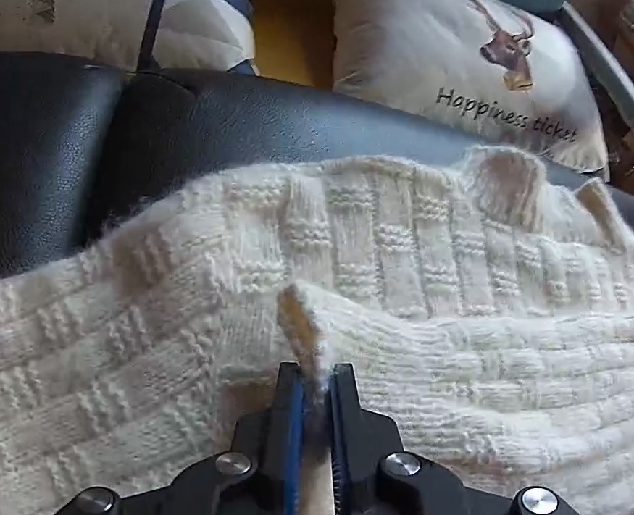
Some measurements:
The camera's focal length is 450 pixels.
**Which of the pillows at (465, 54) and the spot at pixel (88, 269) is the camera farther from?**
The pillows at (465, 54) is further.

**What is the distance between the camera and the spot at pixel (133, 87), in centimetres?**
20.4 centimetres from the camera.

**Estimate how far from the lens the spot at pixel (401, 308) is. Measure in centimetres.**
About 17.1 centimetres from the camera.

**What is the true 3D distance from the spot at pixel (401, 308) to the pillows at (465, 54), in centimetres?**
That's roughly 48.6 centimetres.

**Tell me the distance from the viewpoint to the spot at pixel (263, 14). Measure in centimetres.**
57.5 centimetres.

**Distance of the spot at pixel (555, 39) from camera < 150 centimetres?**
Yes.

